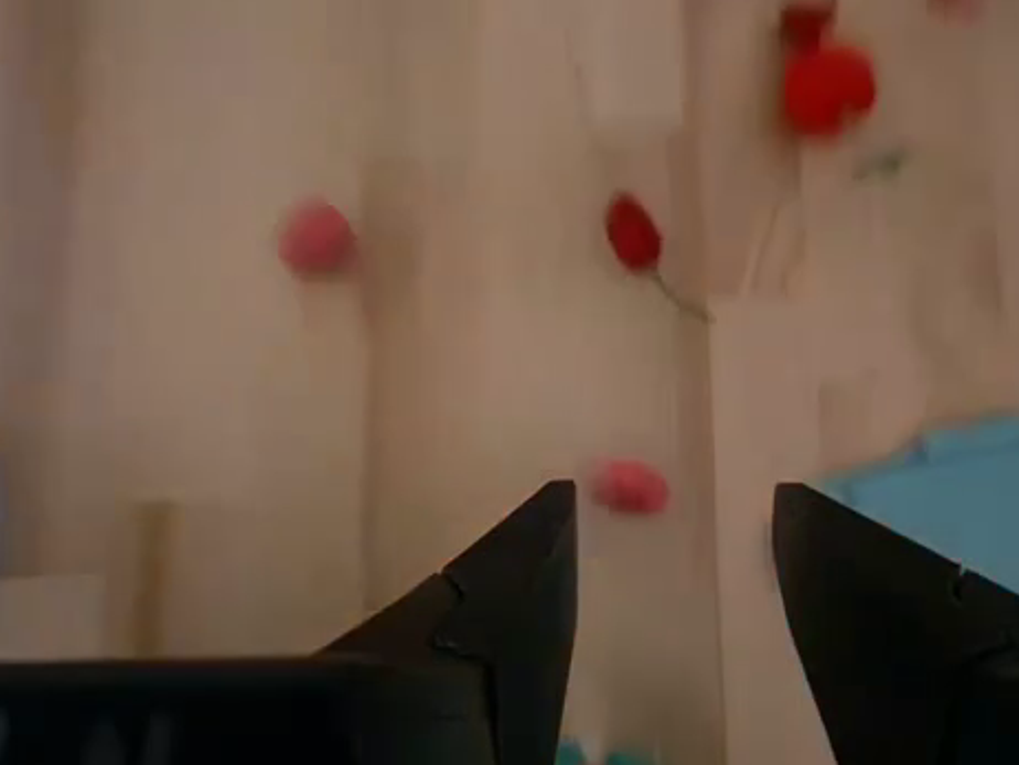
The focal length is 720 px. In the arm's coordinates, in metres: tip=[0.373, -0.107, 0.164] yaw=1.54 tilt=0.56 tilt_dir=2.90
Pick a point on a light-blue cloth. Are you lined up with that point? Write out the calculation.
Light-blue cloth: pixel (1013, 492)
Where the gripper would land: (584, 532)
Offset right in the picture: about 0.179 m
Offset up in the picture: about 0.017 m
Picture right, in the arm's axes = (cos(yaw), sin(yaw)) = (cos(1.54), sin(1.54)) = (0.031, 1.000)
Picture up, in the arm's axes = (-sin(yaw), cos(yaw)) = (-1.000, 0.031)
Move = offset right * picture right + offset up * picture up = 0.179 * (0.031, 1.000) + 0.017 * (-1.000, 0.031) = (-0.011, 0.180) m
Target = tip + move = (0.373, -0.107) + (-0.011, 0.180) = (0.362, 0.073) m
Distance to move = sqrt((-0.011)^2 + 0.180^2) = 0.180 m
Lined up (within 0.02 m)? 0.180 >= 0.02, so no
